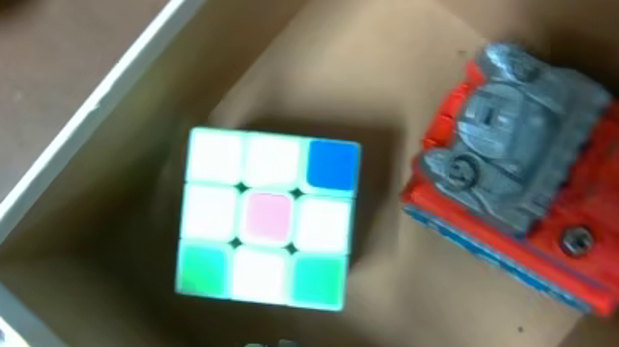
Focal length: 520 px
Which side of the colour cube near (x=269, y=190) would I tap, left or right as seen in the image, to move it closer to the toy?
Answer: Left
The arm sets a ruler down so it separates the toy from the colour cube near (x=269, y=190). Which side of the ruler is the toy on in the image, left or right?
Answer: Right
